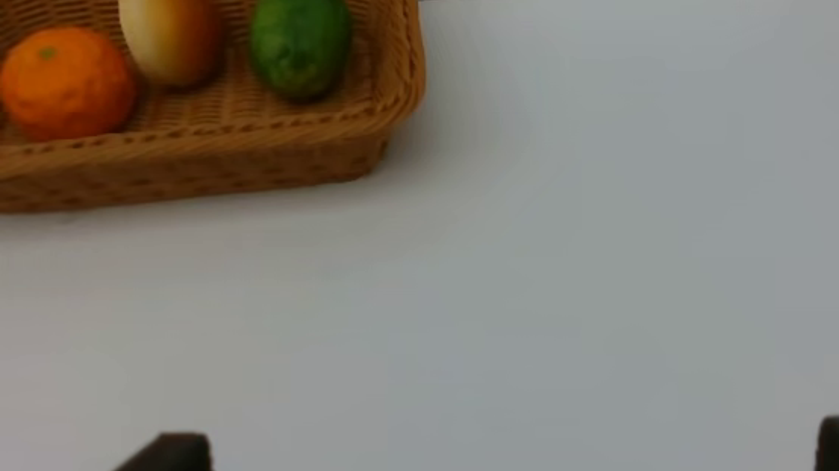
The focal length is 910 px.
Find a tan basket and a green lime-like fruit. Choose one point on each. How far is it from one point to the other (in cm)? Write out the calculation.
Tan basket: at (227, 135), depth ~ 44.4 cm
Green lime-like fruit: at (300, 32), depth ~ 48.9 cm
Offset across the image ~ 6.6 cm
Depth offset = 48.9 - 44.4 = 4.5 cm
Total distance = sqrt(offset across the image**2 + depth offset**2) = sqrt(6.6**2 + 4.5**2) = 8.0 cm
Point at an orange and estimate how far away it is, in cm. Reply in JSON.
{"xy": [65, 77], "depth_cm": 47.8}
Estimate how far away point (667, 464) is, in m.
0.376
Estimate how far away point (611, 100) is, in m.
0.537
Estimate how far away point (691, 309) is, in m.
0.429
